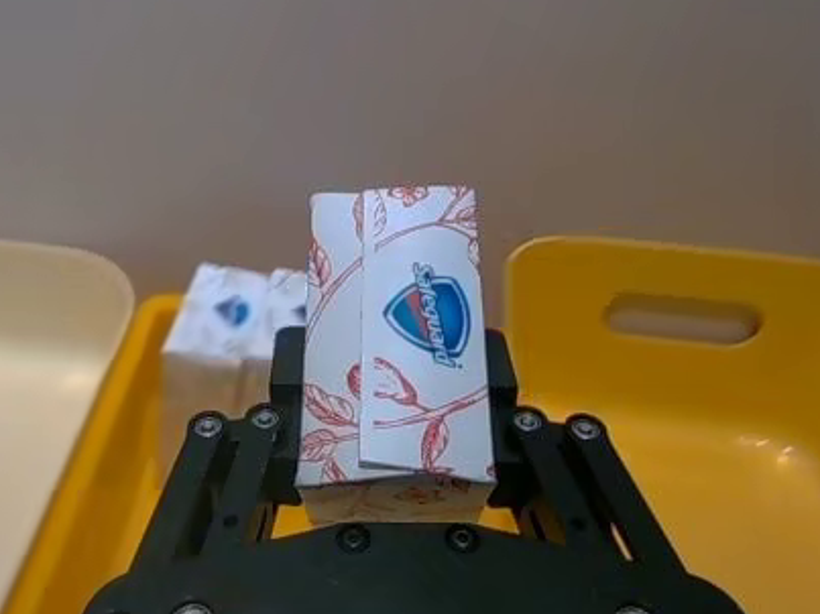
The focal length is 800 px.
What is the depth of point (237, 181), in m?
0.40
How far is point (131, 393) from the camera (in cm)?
36.9
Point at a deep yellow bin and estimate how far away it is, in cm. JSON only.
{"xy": [810, 456], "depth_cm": 42.9}
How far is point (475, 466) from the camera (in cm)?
14.0
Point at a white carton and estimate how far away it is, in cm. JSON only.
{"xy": [393, 415], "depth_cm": 14.1}
